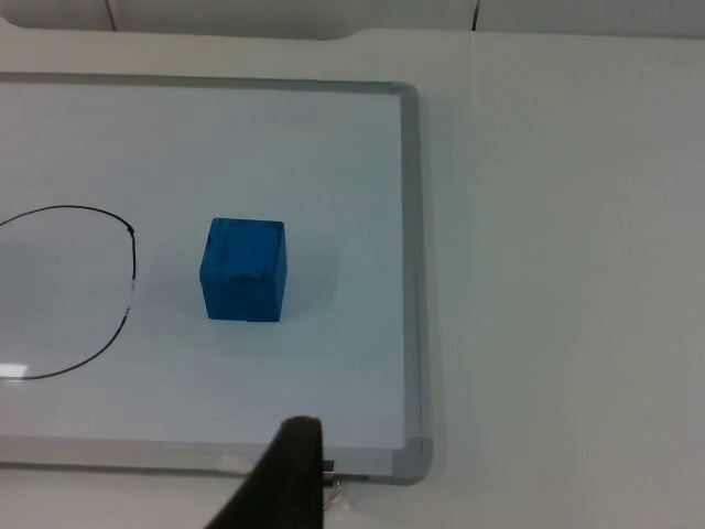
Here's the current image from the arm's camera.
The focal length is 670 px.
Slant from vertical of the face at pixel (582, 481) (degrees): 90
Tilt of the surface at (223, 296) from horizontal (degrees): 87
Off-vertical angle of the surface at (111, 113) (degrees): 90
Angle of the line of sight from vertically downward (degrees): 41
